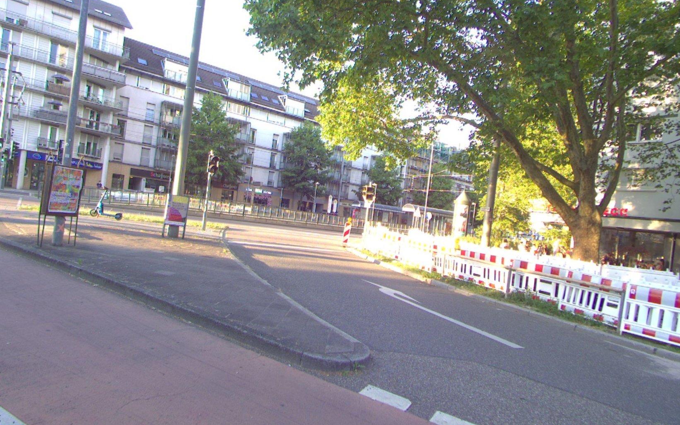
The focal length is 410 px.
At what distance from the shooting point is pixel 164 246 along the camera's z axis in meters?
10.5

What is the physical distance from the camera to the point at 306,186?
2266 inches

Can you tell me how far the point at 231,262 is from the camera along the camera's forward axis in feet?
31.0

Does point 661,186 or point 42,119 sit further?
point 42,119

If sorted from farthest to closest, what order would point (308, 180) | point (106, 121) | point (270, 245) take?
point (308, 180), point (106, 121), point (270, 245)

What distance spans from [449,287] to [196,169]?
41437mm

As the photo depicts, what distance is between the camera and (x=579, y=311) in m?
9.05

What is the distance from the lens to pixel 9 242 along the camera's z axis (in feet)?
24.4

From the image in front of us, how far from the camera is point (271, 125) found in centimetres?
6155

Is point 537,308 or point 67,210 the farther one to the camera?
point 537,308

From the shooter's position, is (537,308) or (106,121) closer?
(537,308)

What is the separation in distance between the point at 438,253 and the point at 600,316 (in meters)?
5.43

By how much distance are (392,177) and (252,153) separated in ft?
79.0

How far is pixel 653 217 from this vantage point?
956 inches

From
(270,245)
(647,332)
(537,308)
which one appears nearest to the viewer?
(647,332)

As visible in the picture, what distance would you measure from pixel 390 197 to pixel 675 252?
45789 mm

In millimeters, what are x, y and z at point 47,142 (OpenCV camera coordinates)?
(-30472, -6963, 41276)

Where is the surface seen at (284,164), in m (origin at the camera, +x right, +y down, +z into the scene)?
(-8.47, -7.09, 61.91)

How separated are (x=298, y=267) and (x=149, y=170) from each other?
154ft

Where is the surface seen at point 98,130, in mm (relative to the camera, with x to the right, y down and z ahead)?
(-28002, -9107, 46113)

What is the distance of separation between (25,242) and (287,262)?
6247mm

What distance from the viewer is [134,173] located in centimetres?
4995

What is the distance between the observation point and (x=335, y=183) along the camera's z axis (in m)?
69.8
